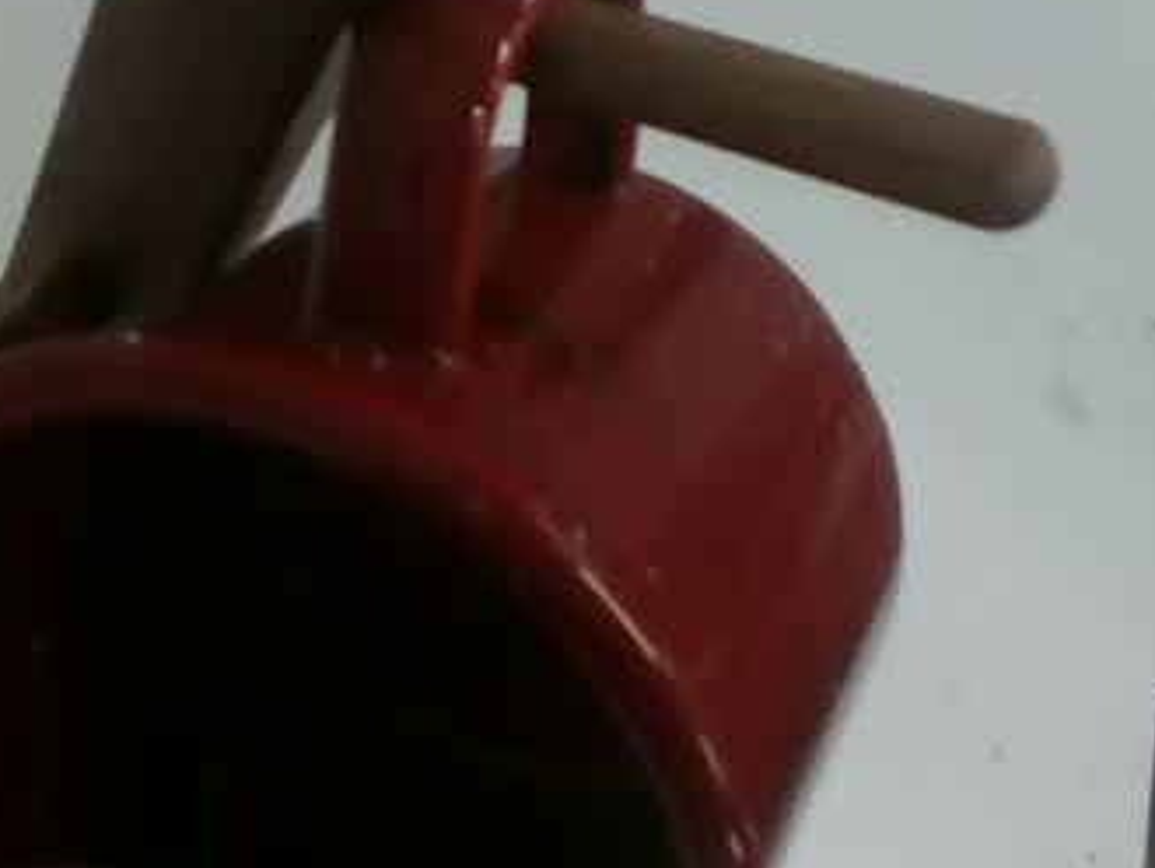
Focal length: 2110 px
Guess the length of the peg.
1.8 inches
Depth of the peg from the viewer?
6.8 inches
